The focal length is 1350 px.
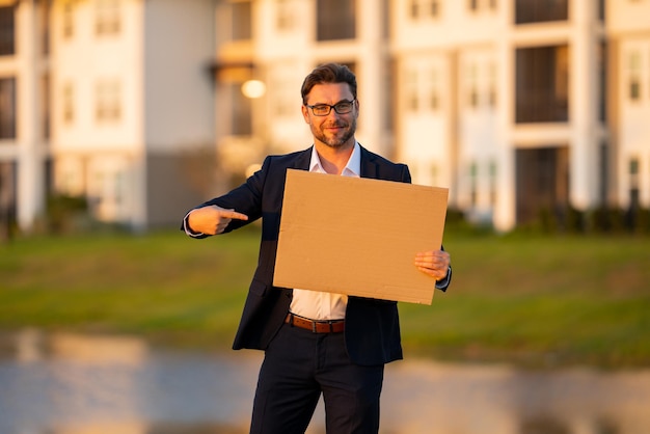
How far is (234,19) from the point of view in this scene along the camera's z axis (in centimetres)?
4831

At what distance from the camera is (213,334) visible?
18797 mm

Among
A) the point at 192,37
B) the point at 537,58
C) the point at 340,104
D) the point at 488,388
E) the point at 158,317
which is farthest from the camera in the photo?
the point at 192,37

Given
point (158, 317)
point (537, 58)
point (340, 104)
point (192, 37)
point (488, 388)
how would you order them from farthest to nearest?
point (192, 37) > point (537, 58) > point (158, 317) > point (488, 388) > point (340, 104)

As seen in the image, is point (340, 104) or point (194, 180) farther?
point (194, 180)

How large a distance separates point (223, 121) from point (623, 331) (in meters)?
33.2

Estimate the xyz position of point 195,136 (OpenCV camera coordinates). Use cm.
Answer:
(-464, -289, 4856)

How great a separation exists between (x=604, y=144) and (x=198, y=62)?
51.2 feet

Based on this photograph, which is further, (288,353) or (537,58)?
(537,58)

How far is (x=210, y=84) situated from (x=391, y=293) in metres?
43.7

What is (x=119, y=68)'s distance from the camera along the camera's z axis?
47031 mm

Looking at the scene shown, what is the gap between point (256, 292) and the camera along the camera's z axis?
590 centimetres

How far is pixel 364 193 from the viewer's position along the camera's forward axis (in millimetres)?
5695

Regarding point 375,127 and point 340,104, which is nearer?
point 340,104

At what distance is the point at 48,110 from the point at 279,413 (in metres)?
45.7

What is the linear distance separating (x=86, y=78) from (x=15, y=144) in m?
4.44

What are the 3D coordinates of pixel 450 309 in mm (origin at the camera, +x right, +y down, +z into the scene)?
(1768, 1313, 19109)

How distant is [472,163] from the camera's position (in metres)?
41.9

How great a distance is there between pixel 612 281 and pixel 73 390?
10.7m

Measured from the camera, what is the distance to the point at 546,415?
36.9 ft

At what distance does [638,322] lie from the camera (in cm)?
1717

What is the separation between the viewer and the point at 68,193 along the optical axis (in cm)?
4644

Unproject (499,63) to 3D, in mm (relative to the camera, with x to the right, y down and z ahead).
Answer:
(5236, -4584, 40469)
